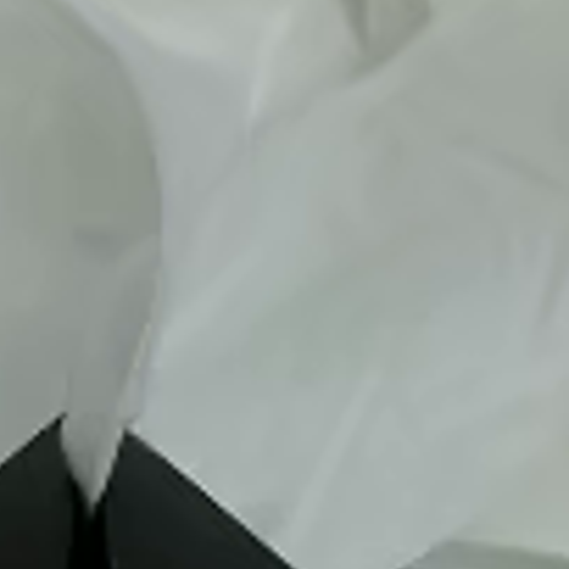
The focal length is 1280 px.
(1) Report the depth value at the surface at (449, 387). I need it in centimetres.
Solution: 38.9
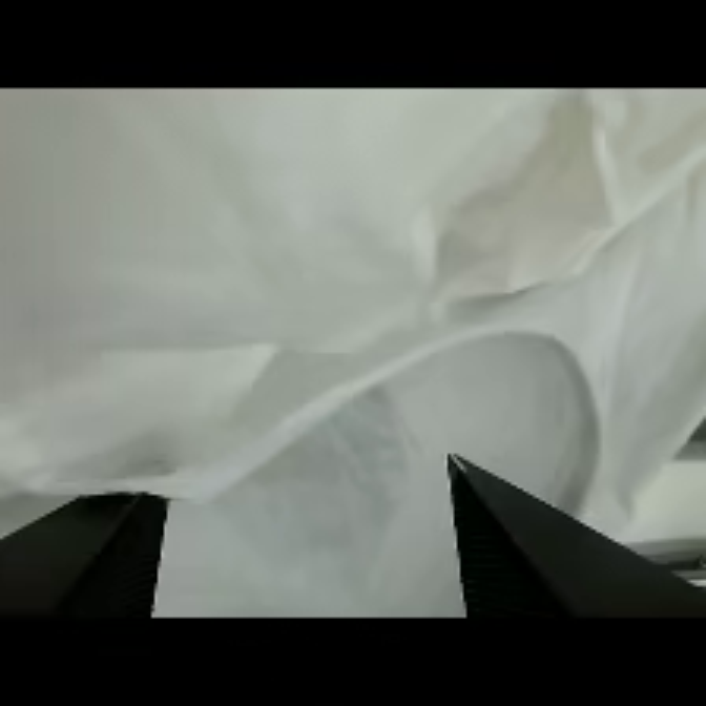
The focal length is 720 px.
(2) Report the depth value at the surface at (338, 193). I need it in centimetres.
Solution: 21.8
